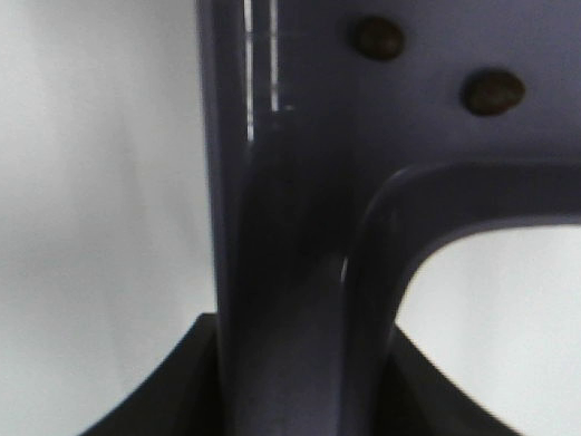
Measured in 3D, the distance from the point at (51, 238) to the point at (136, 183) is 0.03 meters.
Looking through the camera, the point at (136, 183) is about 0.15 meters away.
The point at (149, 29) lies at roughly 0.14 meters from the camera.
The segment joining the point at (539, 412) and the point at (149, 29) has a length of 0.20 meters.
